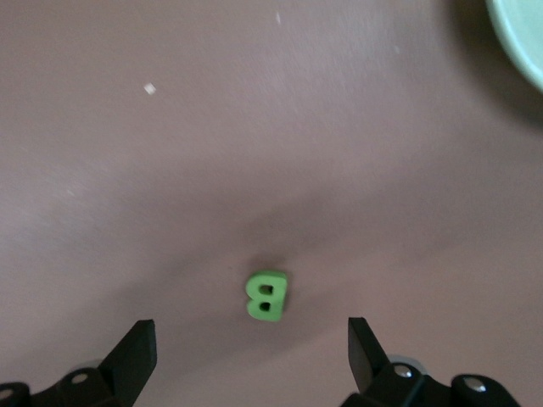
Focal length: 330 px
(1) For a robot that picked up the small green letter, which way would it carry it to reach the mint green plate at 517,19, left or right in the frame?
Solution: right
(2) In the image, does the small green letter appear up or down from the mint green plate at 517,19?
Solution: down
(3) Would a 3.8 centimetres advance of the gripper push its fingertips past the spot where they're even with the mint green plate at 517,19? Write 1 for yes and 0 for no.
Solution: 1
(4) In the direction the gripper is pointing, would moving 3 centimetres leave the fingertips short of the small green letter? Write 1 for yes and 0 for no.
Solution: 1
